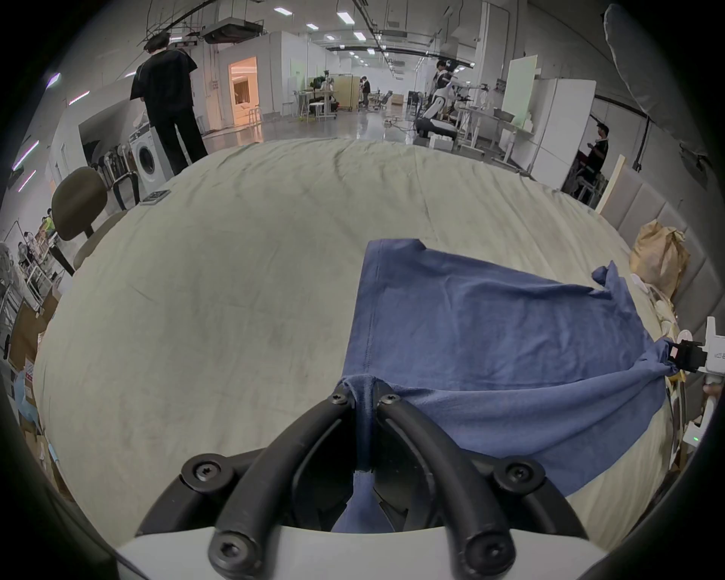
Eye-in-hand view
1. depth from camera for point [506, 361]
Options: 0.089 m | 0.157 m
0.157 m
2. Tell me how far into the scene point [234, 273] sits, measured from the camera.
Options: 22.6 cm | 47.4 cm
22.6 cm
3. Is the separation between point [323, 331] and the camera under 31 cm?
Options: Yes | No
Yes
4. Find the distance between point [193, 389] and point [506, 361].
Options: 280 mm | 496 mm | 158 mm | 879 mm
280 mm
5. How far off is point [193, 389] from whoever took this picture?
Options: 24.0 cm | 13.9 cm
13.9 cm
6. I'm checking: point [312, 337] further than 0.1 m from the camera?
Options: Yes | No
Yes
